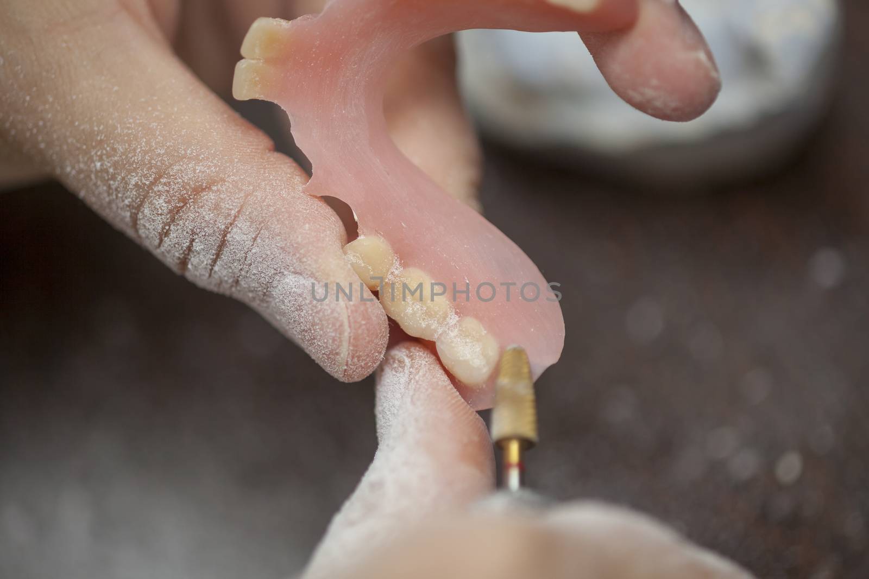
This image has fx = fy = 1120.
Looking at this photo, what's the depth of the artificial tooth at (415, 304), in cm?
17.1

How long do you think the artificial tooth at (415, 304) is, in cm?
1.1

how far apart the artificial tooth at (415, 304) and the gold dental bur at (514, 415)
Answer in cm.
3.0

How far is the gold dental bur from where the picture was taken, in cm?
14.9

need width of the artificial tooth at (415, 304)
Answer in cm.
0.7

